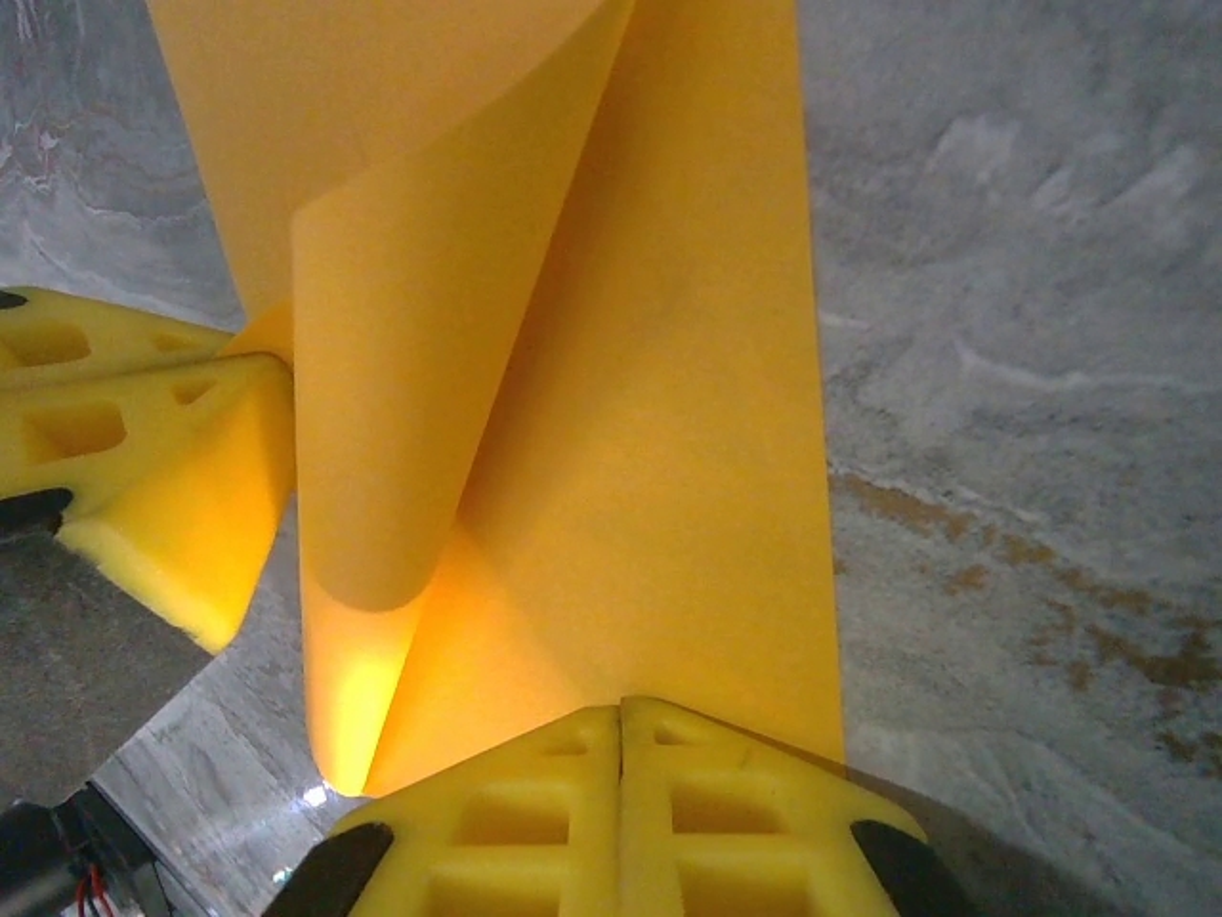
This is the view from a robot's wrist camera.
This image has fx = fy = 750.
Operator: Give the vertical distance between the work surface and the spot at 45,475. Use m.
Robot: 0.040 meters
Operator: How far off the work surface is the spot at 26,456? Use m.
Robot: 0.040 meters
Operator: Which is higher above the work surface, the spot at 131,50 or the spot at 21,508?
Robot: the spot at 21,508
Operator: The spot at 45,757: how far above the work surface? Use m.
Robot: 0.048 meters
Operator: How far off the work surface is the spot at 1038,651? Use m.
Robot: 0.000 meters
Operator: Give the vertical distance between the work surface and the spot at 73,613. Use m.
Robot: 0.042 meters
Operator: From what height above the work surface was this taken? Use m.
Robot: 0.060 meters
